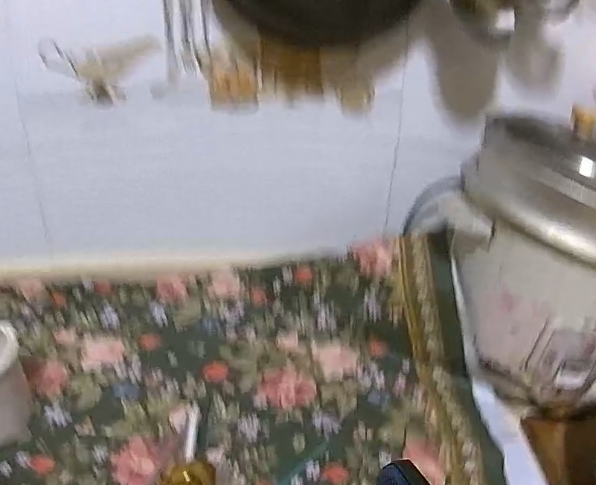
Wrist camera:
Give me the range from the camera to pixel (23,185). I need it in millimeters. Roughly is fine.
~491 mm

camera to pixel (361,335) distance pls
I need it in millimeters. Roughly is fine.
~528 mm

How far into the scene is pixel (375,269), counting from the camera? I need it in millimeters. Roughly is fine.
~530 mm

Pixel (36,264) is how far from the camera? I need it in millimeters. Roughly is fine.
~543 mm

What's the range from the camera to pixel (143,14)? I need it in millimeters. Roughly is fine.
~435 mm

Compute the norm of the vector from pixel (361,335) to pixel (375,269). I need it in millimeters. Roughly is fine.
~78 mm

